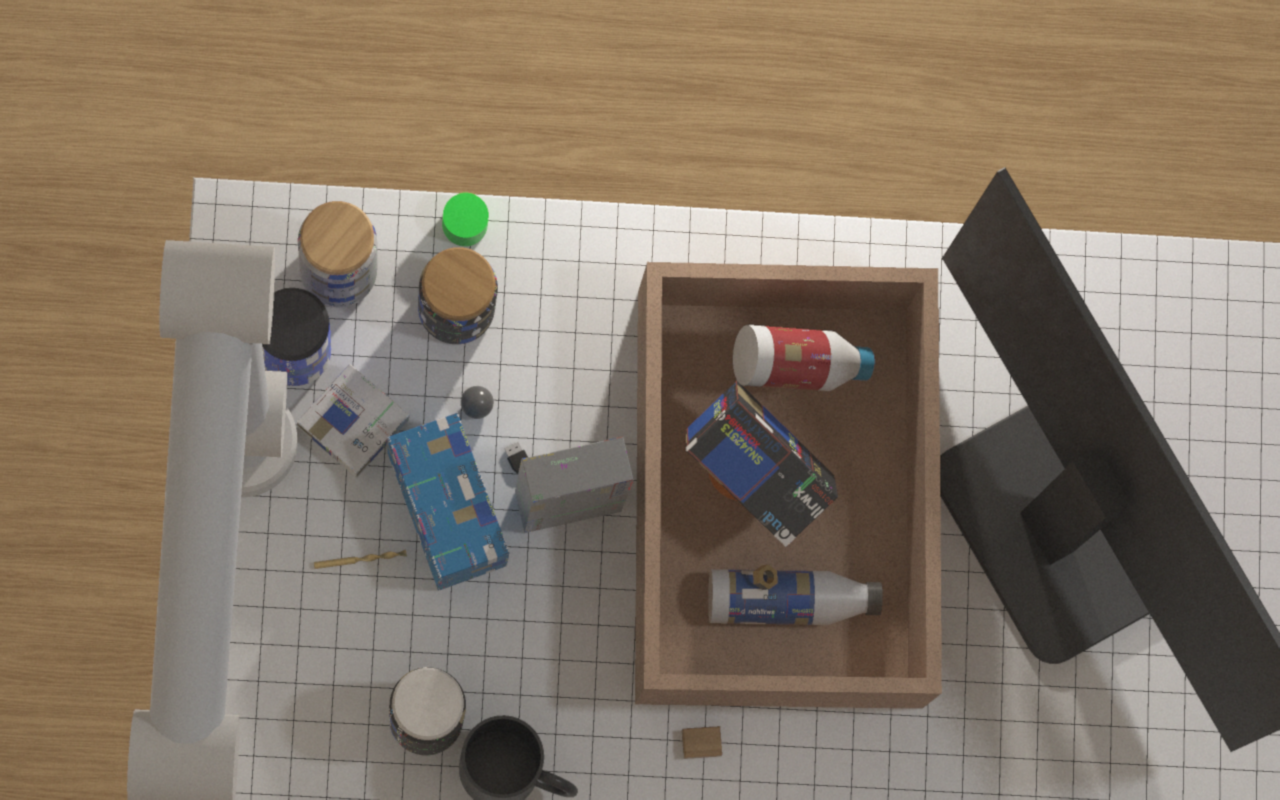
Range to the bottle at (789,598)? Report lengths in centimeters. Tell me briefly.
In camera coordinates, the bottle at (789,598) has a depth of 341cm.
Range to the mug at (507,762)? Report lengths in centimeters. Tell me briefly.
In camera coordinates, the mug at (507,762) has a depth of 341cm.
Range to the jar at (338,253)? Report lengths in centimeters. Tell me briefly.
In camera coordinates, the jar at (338,253) has a depth of 335cm.
